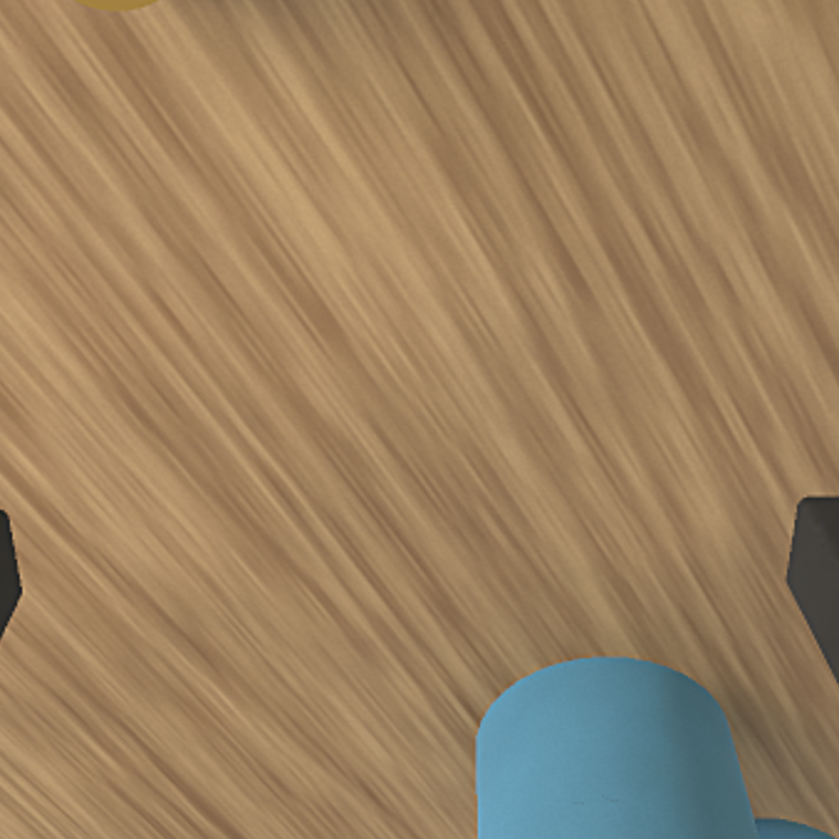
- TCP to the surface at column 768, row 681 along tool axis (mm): 117
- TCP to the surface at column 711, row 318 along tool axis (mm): 110
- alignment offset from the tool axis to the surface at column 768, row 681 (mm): 93 right, then 131 down
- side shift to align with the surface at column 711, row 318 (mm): 65 right
